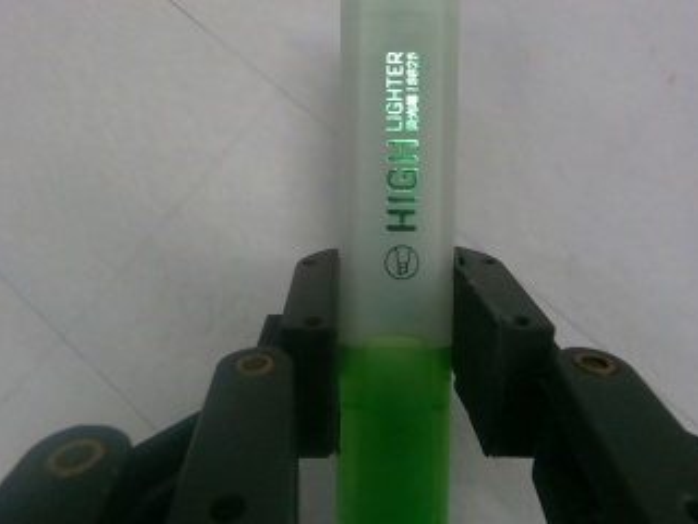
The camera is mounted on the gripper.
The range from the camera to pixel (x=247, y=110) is 13.7 cm.
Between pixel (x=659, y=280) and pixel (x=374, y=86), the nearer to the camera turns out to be pixel (x=374, y=86).
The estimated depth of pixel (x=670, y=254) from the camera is 12.8 cm.
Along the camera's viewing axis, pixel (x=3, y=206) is 13.8 cm out.
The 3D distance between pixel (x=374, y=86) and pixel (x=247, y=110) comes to 6.6 cm.
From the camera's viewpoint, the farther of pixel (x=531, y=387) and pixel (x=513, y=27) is pixel (x=513, y=27).
